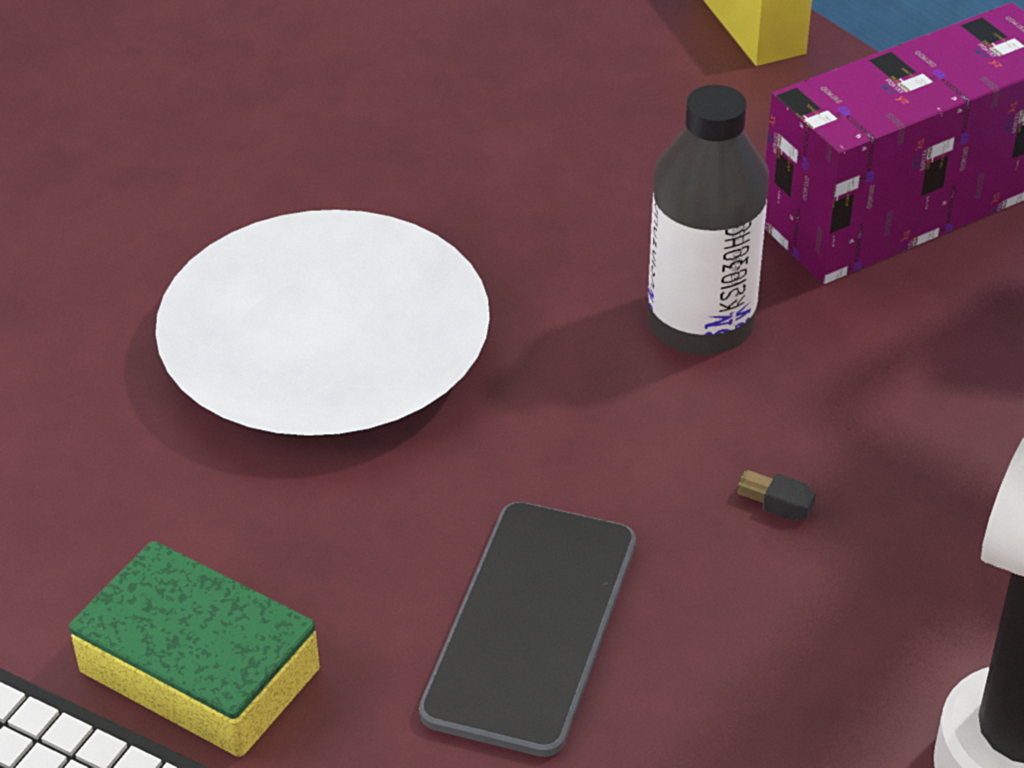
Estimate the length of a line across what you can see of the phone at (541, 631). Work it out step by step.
Physical size ≈ 7.0 cm
Edges: (462, 603), (597, 652)
Size in the image = √((597 - 462)² + (652 - 603)²) = 144 px
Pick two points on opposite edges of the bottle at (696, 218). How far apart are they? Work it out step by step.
Physical size ≈ 5.8 cm
Edges: (652, 216), (764, 223)
Size in the image = √((764 - 652)² + (223 - 216)²) = 112 px
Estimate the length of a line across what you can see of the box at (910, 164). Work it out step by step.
Physical size ≈ 11.1 cm
Edges: (870, 56), (937, 235)
Size in the image = √((937 - 870)² + (235 - 56)²) = 191 px
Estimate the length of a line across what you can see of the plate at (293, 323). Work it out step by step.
Physical size ≈ 17.7 cm
Edges: (156, 330), (488, 314)
Size in the image = √((488 - 156)² + (330 - 314)²) = 332 px
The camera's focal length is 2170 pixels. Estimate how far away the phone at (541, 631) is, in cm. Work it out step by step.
Depth = focal length · physical size / size in the image = 2170 · 7.0 / 144 = 105.5 cm
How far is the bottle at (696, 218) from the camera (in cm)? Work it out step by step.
Depth = focal length · physical size / size in the image = 2170 · 5.8 / 112 = 112.4 cm
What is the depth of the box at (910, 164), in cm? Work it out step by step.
Depth = focal length · physical size / size in the image = 2170 · 11.1 / 191 = 126.1 cm
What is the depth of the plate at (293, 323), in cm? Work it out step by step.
Depth = focal length · physical size / size in the image = 2170 · 17.7 / 332 = 115.7 cm
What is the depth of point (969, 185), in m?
1.226
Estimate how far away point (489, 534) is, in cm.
108.0
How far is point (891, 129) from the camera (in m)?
1.160
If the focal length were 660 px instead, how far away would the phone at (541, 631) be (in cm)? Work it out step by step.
Depth = focal length · physical size / size in the image = 660 · 7.0 / 144 = 32.1 cm
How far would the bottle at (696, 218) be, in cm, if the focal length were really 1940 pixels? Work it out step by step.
Depth = focal length · physical size / size in the image = 1940 · 5.8 / 112 = 100.5 cm
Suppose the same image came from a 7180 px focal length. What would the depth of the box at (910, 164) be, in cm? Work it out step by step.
Depth = focal length · physical size / size in the image = 7180 · 11.1 / 191 = 417.3 cm
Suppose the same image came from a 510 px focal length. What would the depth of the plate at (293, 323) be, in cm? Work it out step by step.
Depth = focal length · physical size / size in the image = 510 · 17.7 / 332 = 27.2 cm
